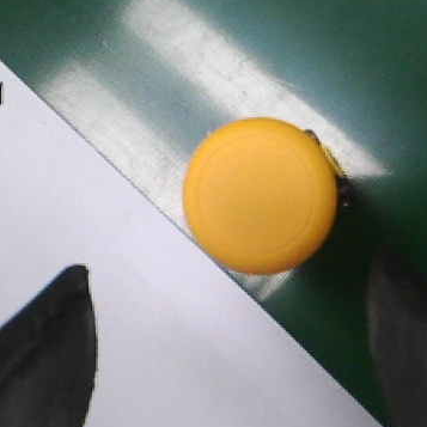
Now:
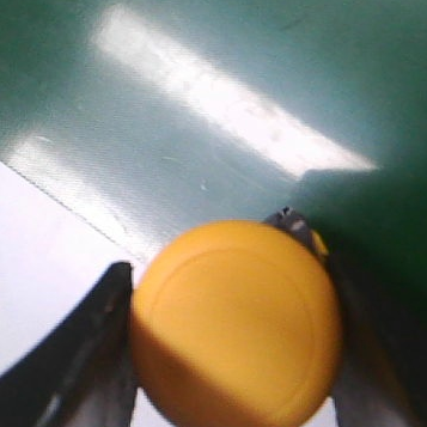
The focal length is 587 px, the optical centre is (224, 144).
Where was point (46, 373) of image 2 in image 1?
on the gripper
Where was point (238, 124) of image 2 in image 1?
[347, 157]
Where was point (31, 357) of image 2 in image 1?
on the gripper
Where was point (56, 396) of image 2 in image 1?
on the gripper
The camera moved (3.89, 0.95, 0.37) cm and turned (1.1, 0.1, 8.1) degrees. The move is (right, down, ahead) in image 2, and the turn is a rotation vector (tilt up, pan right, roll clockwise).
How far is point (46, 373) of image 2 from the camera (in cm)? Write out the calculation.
In image 1: it moves with the camera, so can't triangulate
Estimated depth ≈ 7.6 cm
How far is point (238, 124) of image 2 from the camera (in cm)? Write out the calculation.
In image 1: (347, 157)
Lens distortion: small
With the camera's turn undone = (347, 157) rotated by (-1.1, -0.1, -8.1) degrees = (347, 151)
Shift in x = 347 - 238 = 109 px
Pixels from centre = 347 - 224 = 123 px
Depth = (focal length * move right - pixels from centre * move ahead) / shift = (587 * 3.89 - 123 * 0.37) / 109 = (2283.43 - 45.51) / 109 = 2237.92 / 109 = 20.5 cm
